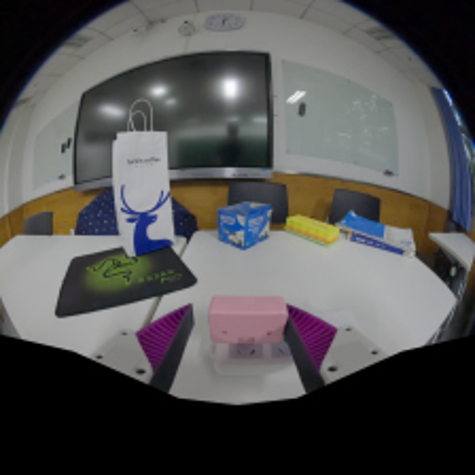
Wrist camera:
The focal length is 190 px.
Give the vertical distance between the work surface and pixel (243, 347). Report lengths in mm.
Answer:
Roughly 31 millimetres.
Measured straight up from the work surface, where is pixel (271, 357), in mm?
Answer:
Roughly 31 millimetres.
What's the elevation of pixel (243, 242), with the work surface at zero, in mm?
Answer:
Roughly 22 millimetres.
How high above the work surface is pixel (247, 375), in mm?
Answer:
Roughly 0 millimetres.
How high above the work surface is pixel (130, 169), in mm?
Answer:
Roughly 202 millimetres.
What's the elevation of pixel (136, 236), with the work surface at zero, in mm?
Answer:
Roughly 53 millimetres.
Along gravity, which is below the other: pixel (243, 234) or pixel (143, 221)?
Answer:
Pixel (243, 234).
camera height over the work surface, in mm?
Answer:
Roughly 196 millimetres.
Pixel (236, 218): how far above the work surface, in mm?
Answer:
Roughly 75 millimetres.
